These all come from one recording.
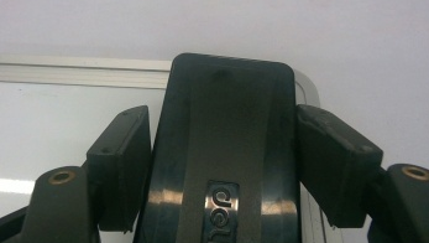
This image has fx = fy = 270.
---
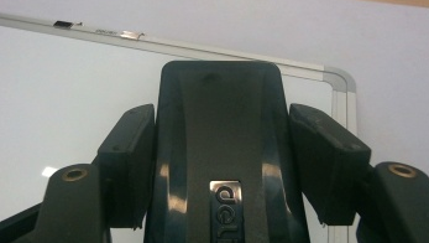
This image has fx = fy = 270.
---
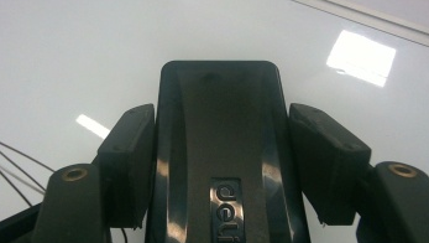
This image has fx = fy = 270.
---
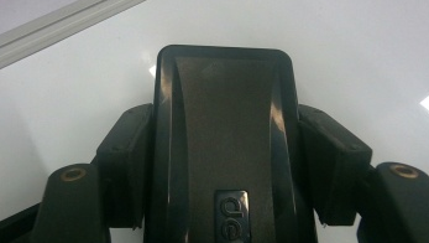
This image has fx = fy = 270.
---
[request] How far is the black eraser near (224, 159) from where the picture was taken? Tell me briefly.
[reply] Close to 84 mm.
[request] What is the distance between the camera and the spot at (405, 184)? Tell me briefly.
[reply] Close to 66 mm.
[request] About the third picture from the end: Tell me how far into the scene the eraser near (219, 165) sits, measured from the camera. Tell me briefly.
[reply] Somewhere near 82 mm.
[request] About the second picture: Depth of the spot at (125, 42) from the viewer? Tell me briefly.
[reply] 253 mm or so.
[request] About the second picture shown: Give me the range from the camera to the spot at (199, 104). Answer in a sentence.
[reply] It's 94 mm away.
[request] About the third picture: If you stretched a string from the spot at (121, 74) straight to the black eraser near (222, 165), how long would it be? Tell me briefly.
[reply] Roughly 105 mm in a straight line.
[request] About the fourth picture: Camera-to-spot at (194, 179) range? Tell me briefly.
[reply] About 81 mm.
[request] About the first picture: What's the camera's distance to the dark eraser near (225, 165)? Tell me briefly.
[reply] Estimated at 82 mm.
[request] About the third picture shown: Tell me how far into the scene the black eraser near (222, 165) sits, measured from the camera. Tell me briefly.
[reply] Roughly 82 mm from the viewpoint.
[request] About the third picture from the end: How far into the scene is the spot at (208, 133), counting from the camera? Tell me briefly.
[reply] About 88 mm from the camera.
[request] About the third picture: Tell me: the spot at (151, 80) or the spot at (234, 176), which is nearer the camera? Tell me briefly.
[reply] The spot at (234, 176), it seems.
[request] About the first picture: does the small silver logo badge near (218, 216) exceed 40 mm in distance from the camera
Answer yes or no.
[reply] yes
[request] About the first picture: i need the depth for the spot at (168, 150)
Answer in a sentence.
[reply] It's 84 mm away.
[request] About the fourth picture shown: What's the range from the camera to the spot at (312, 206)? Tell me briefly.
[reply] Close to 82 mm.
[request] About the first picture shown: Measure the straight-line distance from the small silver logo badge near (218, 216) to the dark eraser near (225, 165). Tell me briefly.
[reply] approx 15 mm
